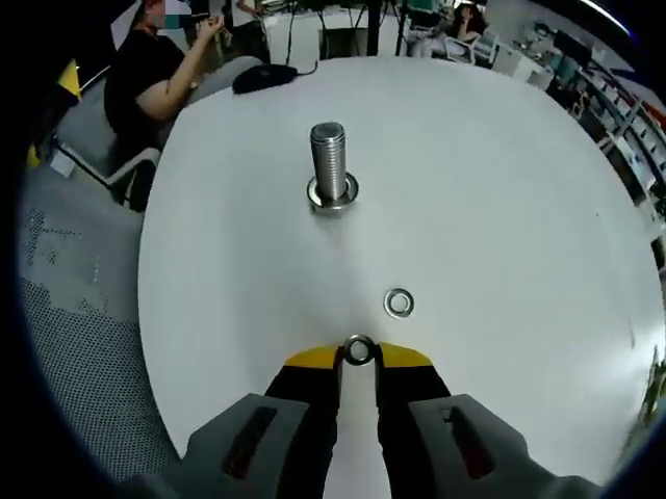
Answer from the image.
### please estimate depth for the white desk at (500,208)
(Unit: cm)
roughly 16.8 centimeters

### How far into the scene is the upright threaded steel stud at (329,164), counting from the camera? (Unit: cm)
roughly 12.1 centimeters

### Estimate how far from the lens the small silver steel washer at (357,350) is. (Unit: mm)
roughly 123 millimeters

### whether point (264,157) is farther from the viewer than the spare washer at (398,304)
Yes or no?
yes

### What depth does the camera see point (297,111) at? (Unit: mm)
roughly 228 millimeters

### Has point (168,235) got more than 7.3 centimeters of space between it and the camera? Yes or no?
yes

